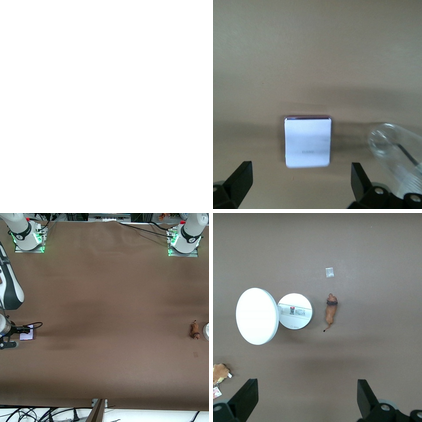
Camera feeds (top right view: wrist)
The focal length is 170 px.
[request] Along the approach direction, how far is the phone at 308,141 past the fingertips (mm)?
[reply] 111
